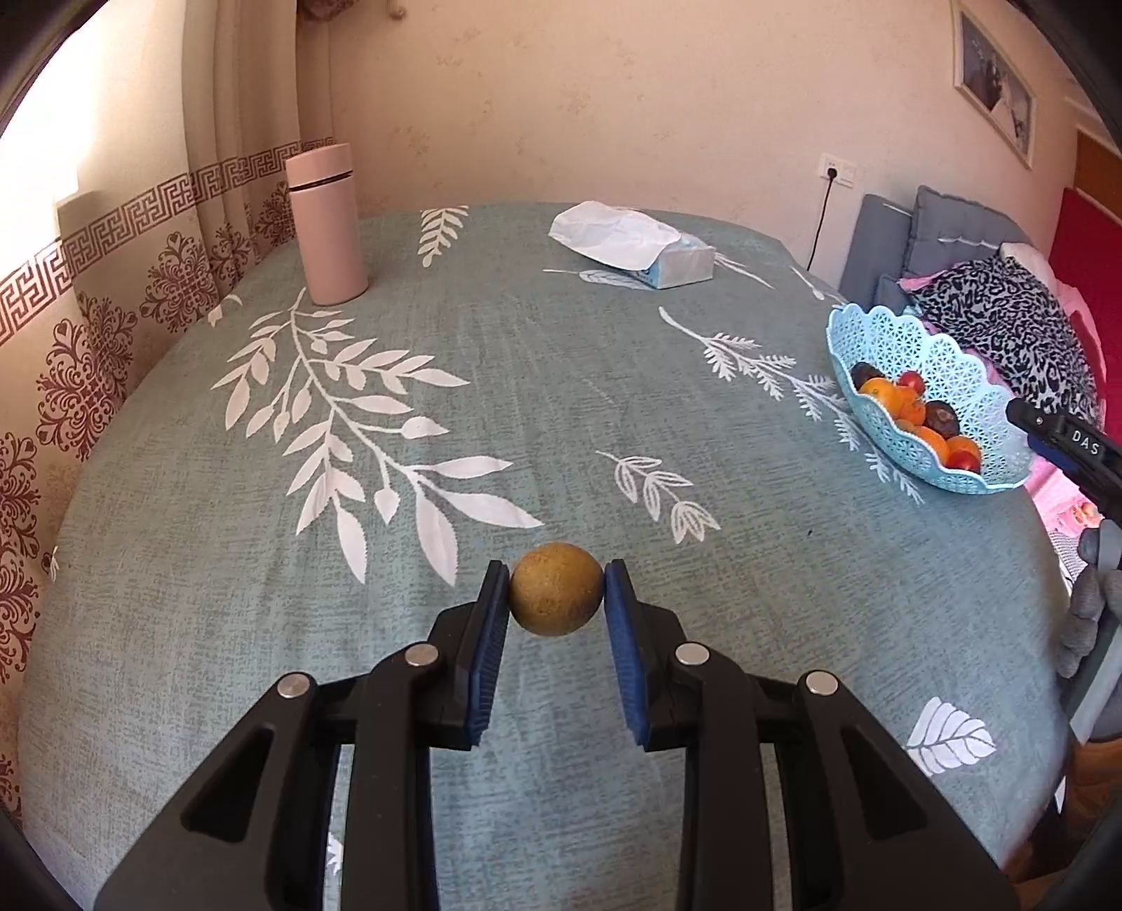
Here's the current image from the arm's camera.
<question>I'm about to grab the brown fruit at <559, 580>. How wide is it?</question>
<answer>2.5 cm</answer>
<question>Who's closer to the camera, the brown fruit at <559, 580> or the light blue lattice basket at <894, 343>?</question>
<answer>the brown fruit</answer>
<question>Which one's nearer, the tissue box at <687, 261> or the tall pink cylindrical flask at <321, 175>?</question>
<answer>the tall pink cylindrical flask</answer>
<question>Can you measure the tissue box at <687, 261> to the light blue lattice basket at <894, 343>?</question>
<answer>22.7 cm</answer>
